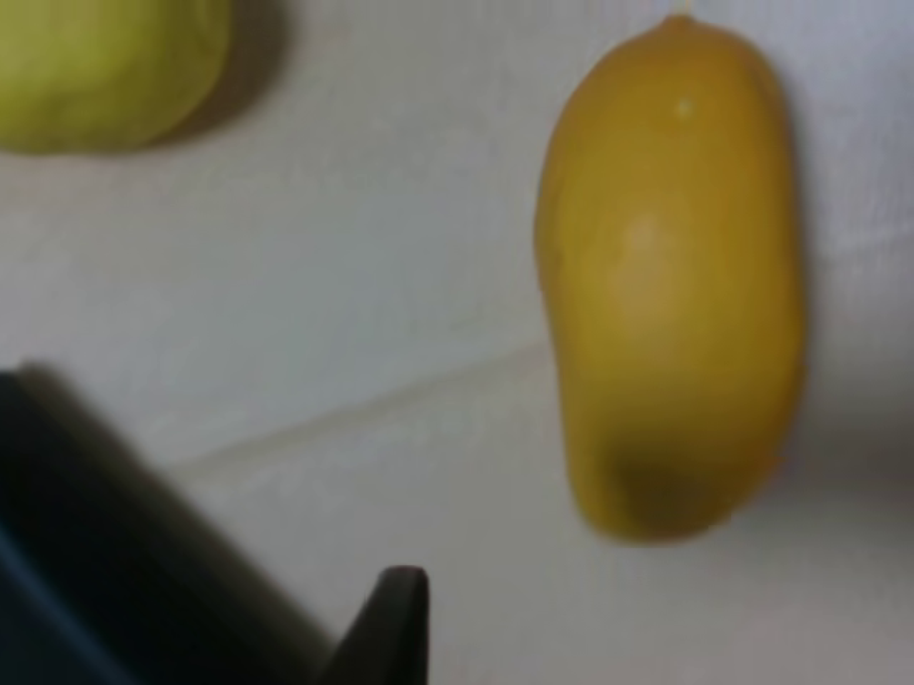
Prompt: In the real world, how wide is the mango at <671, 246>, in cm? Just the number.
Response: 6.3

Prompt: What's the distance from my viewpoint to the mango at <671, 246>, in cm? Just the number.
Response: 19.9

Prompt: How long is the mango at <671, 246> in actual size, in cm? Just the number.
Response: 12.5

